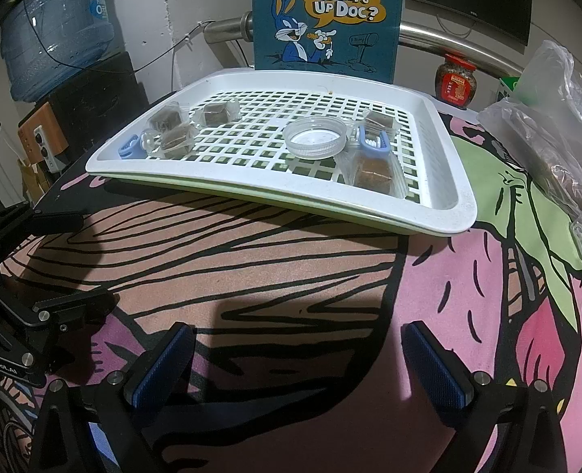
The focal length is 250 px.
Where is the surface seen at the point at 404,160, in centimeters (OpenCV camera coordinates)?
(9.4, -6.5, 18.7)

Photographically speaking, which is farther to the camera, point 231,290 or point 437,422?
point 231,290

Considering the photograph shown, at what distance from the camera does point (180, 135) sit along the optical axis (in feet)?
0.61

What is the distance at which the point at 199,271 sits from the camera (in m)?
0.14

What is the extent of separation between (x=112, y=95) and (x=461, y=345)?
0.64 metres

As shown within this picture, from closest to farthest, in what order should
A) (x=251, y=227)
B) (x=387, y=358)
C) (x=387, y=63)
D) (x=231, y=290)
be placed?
1. (x=387, y=358)
2. (x=231, y=290)
3. (x=251, y=227)
4. (x=387, y=63)

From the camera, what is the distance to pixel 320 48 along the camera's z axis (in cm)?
35.0

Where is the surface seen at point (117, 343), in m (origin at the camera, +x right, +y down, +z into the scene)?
(-0.098, 0.058, 0.106)

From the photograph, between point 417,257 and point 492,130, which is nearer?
point 417,257

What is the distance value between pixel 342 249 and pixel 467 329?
0.09 m

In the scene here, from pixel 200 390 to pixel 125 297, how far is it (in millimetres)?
76

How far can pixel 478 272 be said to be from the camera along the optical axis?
127mm

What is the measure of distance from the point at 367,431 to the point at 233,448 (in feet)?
0.19

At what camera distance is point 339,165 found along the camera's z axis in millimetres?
148

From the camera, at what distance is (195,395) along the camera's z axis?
92 millimetres

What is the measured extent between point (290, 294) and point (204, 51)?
24.71 inches

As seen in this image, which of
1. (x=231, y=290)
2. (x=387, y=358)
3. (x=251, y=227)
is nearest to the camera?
(x=387, y=358)

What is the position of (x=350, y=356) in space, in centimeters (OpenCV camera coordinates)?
(2.7, 5.5, 10.3)

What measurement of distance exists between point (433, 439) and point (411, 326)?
59 millimetres

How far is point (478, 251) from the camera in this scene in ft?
0.45

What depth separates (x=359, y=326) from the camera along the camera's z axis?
112mm

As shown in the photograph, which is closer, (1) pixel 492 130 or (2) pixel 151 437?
(2) pixel 151 437

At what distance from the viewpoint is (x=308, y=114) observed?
0.24 meters
